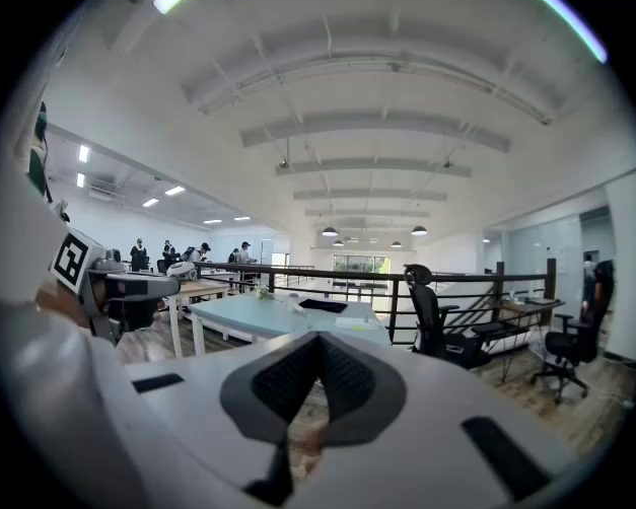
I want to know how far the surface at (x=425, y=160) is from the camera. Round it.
Around 307 centimetres.

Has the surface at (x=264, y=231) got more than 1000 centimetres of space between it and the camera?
Nope

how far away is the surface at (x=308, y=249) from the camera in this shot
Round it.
The surface at (x=308, y=249) sits about 697 centimetres away.

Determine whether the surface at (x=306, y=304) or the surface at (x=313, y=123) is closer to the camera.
The surface at (x=306, y=304), I think.

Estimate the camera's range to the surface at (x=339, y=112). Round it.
I'd estimate 211 centimetres.

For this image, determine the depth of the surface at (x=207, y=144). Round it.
Roughly 204 centimetres.

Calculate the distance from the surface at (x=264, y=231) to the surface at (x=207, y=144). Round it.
Somewhere around 373 centimetres.

